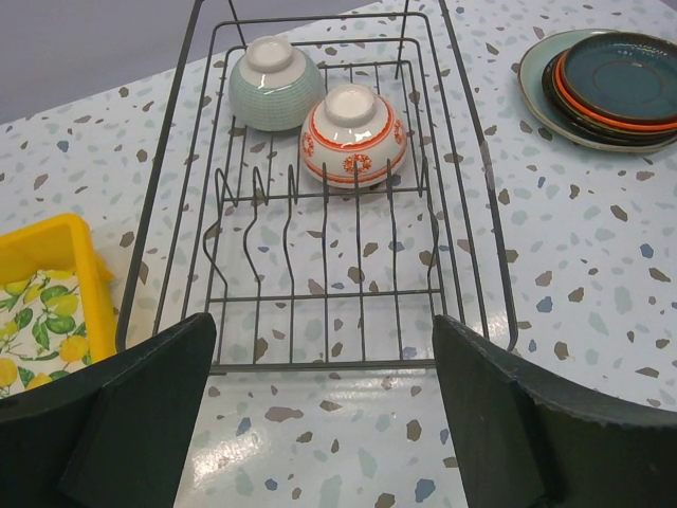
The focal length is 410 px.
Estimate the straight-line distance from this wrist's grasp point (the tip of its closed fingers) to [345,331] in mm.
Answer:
224

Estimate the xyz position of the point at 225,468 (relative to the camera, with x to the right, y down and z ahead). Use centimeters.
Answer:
(-9.4, 16.6, 32.1)

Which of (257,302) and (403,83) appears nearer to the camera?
(257,302)

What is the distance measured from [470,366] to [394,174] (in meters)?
0.361

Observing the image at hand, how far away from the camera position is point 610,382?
0.338m

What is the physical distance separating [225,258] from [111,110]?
0.902ft

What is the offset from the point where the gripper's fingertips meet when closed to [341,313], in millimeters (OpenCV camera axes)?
(4, 27, 228)

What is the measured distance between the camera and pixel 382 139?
1.270ft

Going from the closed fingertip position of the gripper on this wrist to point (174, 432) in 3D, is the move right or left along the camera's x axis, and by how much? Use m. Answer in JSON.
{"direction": "left", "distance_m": 0.039}

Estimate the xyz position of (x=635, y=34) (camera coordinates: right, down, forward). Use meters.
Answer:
(0.326, -0.251, 0.459)

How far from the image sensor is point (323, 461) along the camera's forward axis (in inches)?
12.63

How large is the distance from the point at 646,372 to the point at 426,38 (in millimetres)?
464

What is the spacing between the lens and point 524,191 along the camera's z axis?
430mm

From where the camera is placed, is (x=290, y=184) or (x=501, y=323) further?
(x=290, y=184)

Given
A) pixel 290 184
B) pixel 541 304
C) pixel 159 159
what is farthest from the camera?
pixel 290 184

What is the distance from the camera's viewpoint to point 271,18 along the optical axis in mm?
572

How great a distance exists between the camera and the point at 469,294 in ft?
1.247

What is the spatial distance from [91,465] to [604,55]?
0.576 m

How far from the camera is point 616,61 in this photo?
454mm

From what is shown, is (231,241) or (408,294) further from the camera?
(231,241)

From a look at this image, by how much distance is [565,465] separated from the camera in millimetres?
62

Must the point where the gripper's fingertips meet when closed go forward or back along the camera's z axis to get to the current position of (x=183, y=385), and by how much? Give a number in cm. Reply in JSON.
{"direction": "back", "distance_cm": 2.9}

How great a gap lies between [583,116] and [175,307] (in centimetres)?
45.0

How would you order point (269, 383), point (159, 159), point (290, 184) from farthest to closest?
point (290, 184) > point (269, 383) > point (159, 159)

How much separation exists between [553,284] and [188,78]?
0.498 meters

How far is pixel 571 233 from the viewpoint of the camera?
1.328 feet

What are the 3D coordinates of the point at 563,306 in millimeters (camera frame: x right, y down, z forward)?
(197, 44, 371)
